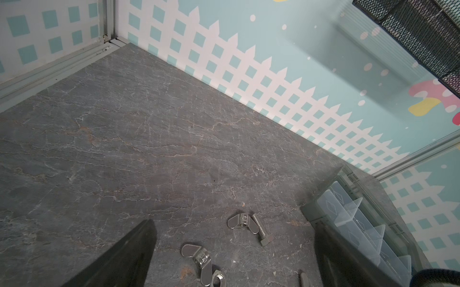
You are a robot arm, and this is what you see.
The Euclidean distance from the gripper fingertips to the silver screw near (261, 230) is 22.6 cm.
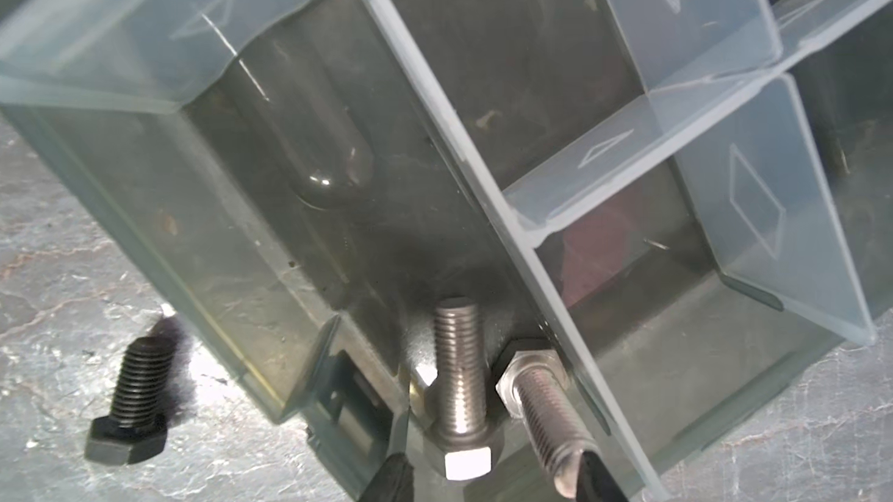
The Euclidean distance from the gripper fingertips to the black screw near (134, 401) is 10.7 cm.
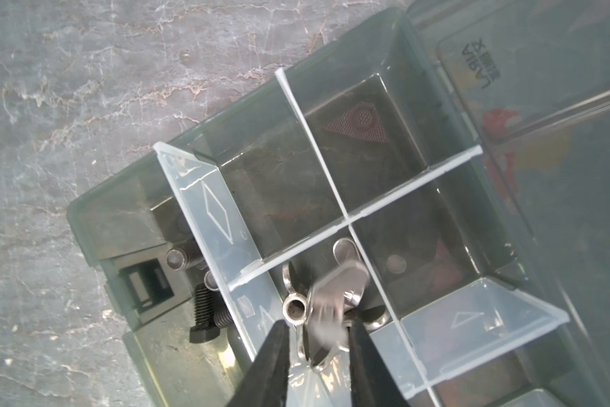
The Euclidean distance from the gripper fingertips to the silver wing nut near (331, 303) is 4.2 cm.
